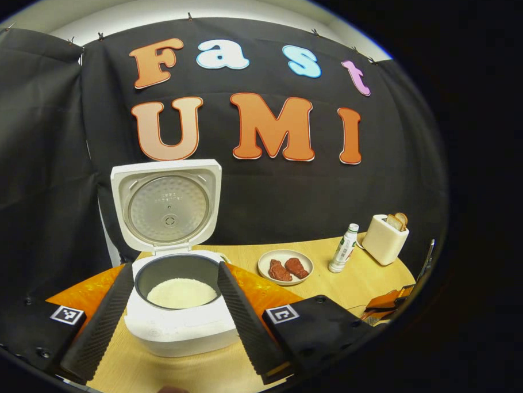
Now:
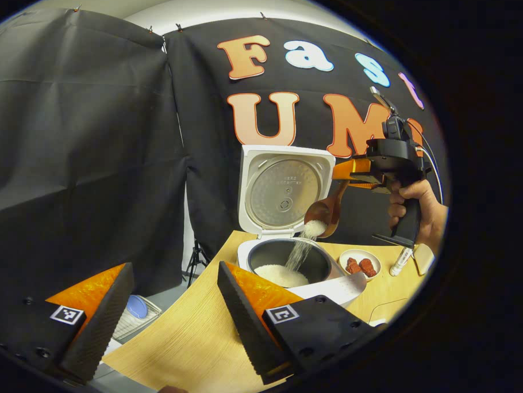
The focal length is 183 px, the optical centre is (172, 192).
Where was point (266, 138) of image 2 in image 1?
[168, 148]
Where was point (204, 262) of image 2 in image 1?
hidden
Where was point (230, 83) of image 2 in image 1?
[136, 93]
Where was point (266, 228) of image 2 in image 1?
[158, 245]
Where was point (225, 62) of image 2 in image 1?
[133, 71]
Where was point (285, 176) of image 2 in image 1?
[162, 193]
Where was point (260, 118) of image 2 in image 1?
[162, 127]
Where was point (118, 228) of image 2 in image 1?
[34, 252]
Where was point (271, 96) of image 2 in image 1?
[174, 103]
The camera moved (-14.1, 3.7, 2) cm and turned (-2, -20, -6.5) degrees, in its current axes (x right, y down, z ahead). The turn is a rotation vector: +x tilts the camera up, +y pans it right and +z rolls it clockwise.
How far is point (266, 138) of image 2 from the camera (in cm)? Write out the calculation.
Same point in image 1: (168, 148)
Lens distortion: too large to triangulate
Depth ≈ 72.6 cm
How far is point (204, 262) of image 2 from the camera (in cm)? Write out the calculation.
Same point in image 1: hidden, so can't triangulate
Depth ≈ 124.0 cm
